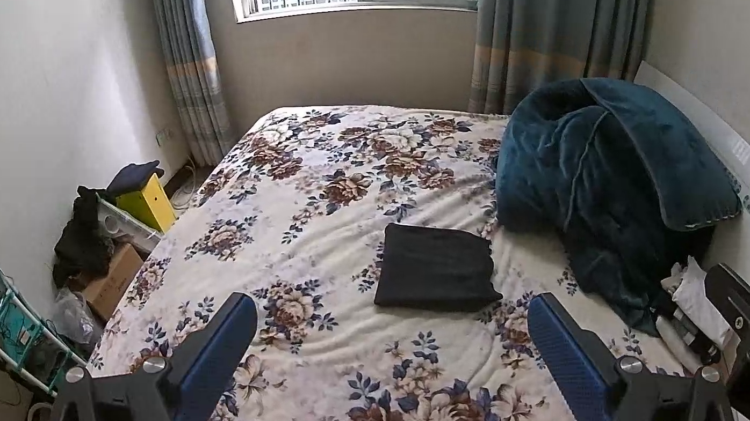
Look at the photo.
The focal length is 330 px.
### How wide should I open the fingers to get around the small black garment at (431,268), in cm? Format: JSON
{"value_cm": 27.8}

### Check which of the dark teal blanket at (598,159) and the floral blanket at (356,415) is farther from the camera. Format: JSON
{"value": "dark teal blanket"}

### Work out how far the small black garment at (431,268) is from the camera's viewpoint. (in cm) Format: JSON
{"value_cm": 80.4}

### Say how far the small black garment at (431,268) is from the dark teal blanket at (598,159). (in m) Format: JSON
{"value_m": 0.582}

